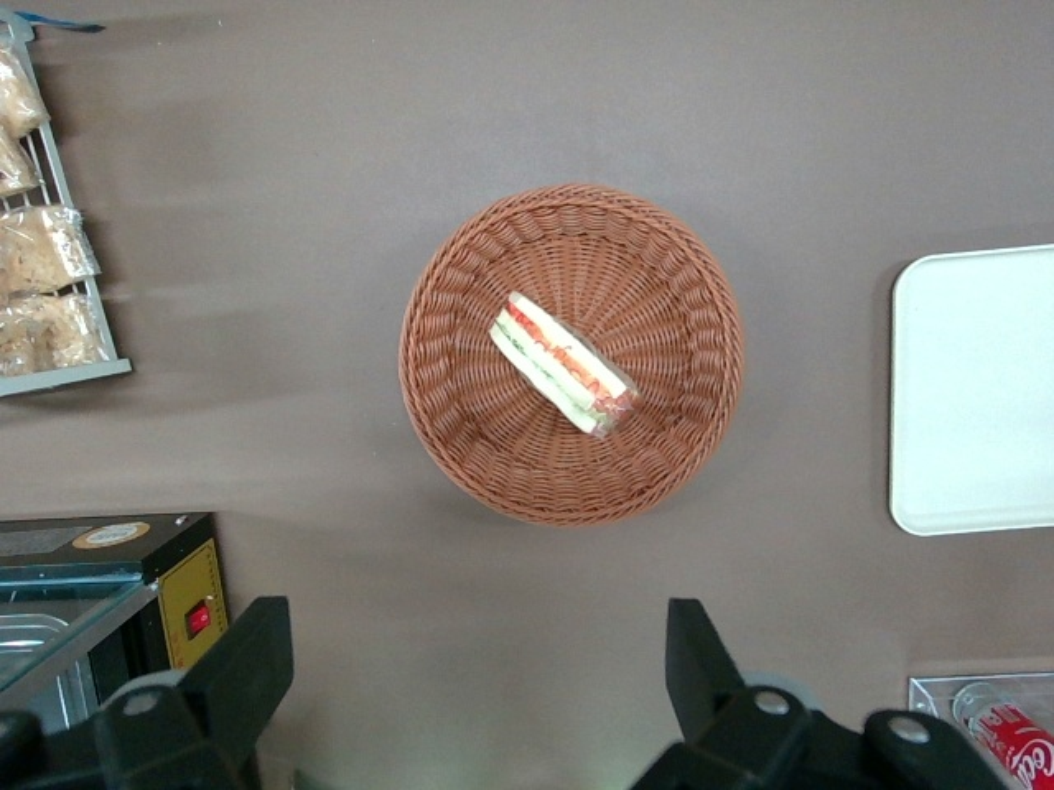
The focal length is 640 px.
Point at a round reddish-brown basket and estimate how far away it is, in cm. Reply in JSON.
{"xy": [445, 412], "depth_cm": 58.2}
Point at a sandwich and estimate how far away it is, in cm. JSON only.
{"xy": [560, 367], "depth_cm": 50.1}
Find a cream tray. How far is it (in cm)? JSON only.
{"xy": [980, 395], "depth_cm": 59.2}
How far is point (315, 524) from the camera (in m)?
0.64
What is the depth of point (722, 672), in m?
0.12
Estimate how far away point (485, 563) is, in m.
0.64
